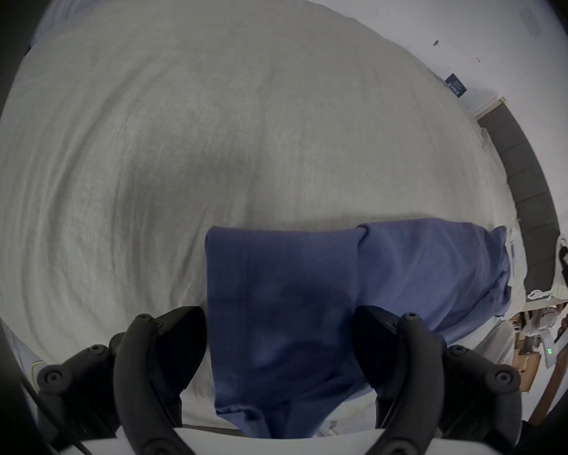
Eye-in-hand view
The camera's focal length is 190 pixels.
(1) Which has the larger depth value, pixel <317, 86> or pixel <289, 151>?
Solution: pixel <317, 86>
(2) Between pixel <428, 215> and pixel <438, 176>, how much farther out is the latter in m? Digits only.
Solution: 0.04
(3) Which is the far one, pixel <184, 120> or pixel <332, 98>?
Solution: pixel <332, 98>
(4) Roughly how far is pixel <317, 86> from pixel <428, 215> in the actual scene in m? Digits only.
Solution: 0.20
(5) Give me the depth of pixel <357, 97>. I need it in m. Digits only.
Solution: 0.20
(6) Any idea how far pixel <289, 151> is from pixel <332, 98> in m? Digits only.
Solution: 0.10
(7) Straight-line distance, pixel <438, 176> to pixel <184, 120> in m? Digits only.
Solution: 0.32
